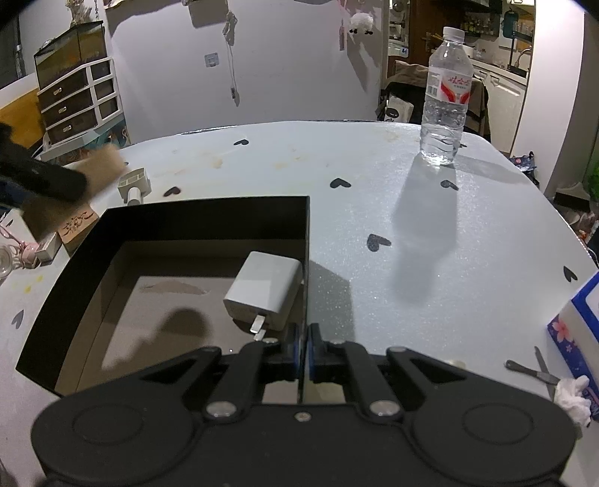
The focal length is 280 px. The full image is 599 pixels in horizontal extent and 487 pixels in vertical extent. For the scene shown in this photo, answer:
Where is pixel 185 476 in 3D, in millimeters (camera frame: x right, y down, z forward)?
(-21, 37, 34)

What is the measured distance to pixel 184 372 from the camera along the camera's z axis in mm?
69

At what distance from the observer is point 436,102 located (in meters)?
0.329

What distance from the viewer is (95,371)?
0.564ft

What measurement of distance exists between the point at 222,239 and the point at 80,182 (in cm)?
13.7

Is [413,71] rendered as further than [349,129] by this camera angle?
Yes

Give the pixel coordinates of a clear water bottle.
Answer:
(446,101)

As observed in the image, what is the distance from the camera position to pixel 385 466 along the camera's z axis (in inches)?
1.49

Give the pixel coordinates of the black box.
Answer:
[187, 217]

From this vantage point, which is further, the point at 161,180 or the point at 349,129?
the point at 349,129

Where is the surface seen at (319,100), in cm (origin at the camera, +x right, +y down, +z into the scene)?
(5.7, -63.4, 98.6)

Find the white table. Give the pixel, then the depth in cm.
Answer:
(374,187), 34.1 cm

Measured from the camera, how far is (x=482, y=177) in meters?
0.366

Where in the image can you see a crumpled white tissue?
[573,399]

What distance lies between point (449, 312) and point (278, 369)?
0.178m

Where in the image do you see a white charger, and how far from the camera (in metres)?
(264, 290), 0.196 metres

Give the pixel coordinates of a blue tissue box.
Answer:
(577, 330)

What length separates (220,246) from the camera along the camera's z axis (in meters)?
0.244

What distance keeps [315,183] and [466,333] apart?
25.1 centimetres

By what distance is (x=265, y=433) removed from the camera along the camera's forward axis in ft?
0.156

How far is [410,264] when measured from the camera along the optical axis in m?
0.248

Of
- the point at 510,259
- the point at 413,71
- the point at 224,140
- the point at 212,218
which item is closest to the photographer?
the point at 212,218

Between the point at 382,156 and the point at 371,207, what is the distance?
0.148 metres
